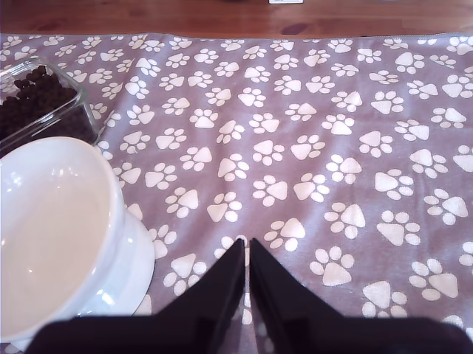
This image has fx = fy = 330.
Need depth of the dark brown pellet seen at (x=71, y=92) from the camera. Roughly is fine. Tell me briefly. The camera is 33 centimeters from the dark brown pellet seen at (x=71, y=92).
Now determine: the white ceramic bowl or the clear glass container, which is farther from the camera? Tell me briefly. The more distant is the clear glass container.
